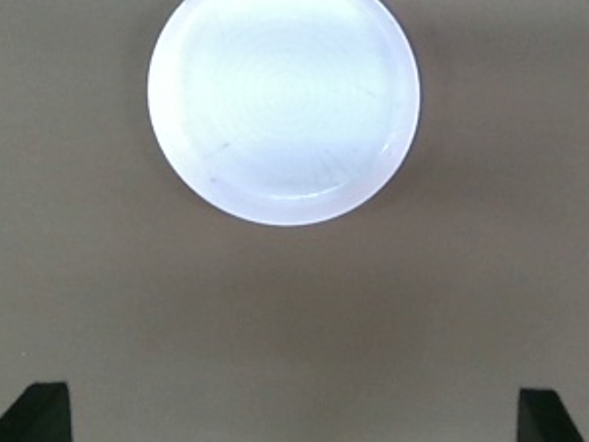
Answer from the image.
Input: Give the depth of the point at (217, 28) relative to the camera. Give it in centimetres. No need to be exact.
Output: 51 cm or so.
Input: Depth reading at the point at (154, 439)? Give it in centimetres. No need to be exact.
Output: It's roughly 65 cm from the lens.
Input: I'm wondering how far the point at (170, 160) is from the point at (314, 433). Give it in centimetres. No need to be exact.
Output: Roughly 25 cm.
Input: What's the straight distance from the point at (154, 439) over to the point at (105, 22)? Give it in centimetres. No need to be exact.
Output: The distance is about 34 cm.
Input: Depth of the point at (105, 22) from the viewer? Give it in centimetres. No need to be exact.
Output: I'd estimate 52 cm.
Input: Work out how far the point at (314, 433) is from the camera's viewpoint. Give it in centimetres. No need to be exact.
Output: I'd say 64 cm.
